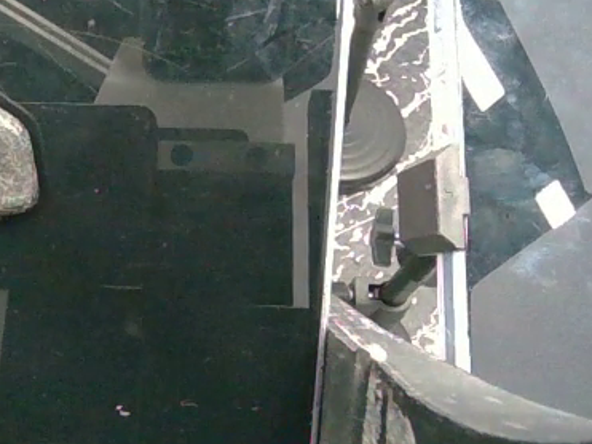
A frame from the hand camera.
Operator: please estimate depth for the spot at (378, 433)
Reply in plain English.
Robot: It's roughly 0.09 metres from the lens.
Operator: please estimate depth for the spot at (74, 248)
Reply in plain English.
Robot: It's roughly 0.10 metres from the lens.
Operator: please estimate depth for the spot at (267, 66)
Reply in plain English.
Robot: It's roughly 0.10 metres from the lens.
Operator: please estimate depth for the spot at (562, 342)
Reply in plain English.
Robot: It's roughly 0.20 metres from the lens.
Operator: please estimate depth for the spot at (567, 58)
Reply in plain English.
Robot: It's roughly 0.21 metres from the lens.
